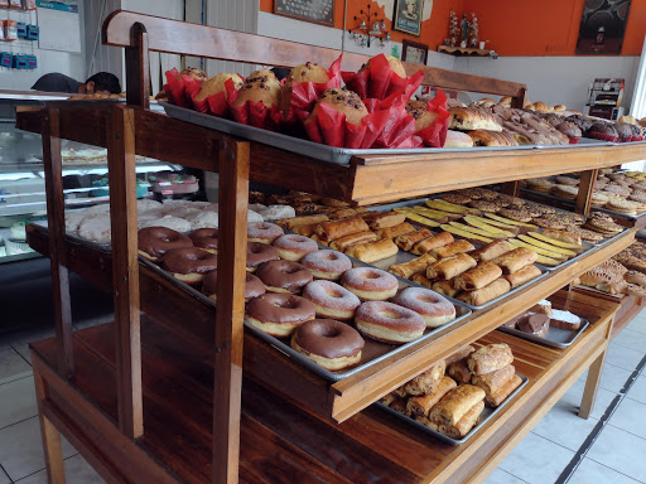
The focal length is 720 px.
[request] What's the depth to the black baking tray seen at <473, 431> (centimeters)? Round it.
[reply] 126 cm.
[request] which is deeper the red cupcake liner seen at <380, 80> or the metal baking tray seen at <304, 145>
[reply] The red cupcake liner.
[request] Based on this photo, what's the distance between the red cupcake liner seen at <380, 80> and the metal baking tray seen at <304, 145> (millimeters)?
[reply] 282 mm.
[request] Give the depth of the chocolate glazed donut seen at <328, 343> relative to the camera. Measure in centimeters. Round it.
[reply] 99 cm.
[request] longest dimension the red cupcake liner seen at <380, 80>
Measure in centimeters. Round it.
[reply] 12 cm.
